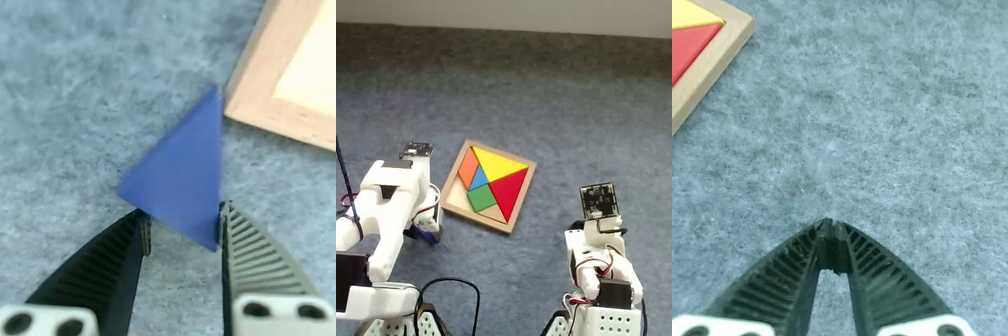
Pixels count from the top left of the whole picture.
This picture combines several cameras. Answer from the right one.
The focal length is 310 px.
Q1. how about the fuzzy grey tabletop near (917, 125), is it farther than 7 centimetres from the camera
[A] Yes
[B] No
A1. [A] Yes

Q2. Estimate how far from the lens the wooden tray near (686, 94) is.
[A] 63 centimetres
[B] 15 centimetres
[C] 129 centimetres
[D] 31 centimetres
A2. [B] 15 centimetres

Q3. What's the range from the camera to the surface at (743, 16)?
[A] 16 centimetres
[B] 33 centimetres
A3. [A] 16 centimetres

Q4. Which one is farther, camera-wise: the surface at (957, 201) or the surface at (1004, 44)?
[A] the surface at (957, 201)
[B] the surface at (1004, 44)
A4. [B] the surface at (1004, 44)

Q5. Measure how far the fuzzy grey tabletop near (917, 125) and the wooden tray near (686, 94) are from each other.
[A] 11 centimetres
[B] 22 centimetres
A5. [A] 11 centimetres

